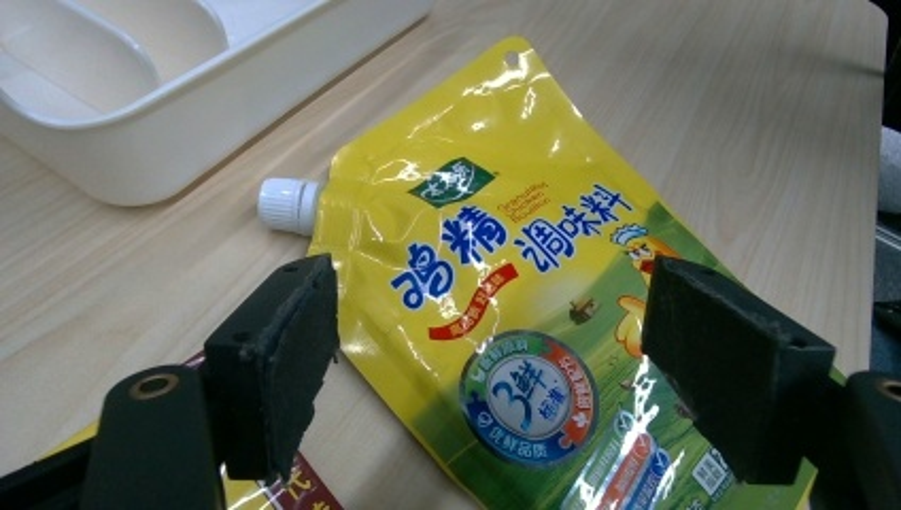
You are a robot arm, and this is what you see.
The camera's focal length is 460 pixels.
Q: Horizontally speaking, does the white cap @ (x=290, y=196) need to move left or right to be in the middle of the image?
A: Right
Q: Compared with the yellow pouch, is the white cap @ (x=290, y=196) on the right or the left in the picture?
A: Left
Q: I'm curious, is the white cap @ (x=290, y=196) narrower than 30 mm? Return a boolean.
A: True
